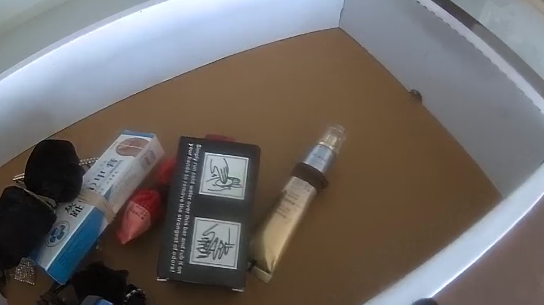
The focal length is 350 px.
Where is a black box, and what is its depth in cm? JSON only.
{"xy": [211, 213], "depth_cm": 24.0}
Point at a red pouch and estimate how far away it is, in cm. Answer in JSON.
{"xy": [141, 216], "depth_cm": 26.0}
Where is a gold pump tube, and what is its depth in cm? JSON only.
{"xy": [297, 207], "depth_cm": 26.7}
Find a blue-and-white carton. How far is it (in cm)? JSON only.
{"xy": [104, 201], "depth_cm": 24.8}
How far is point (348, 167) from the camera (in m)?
0.298
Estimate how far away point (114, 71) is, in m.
0.303
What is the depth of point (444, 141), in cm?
30.8
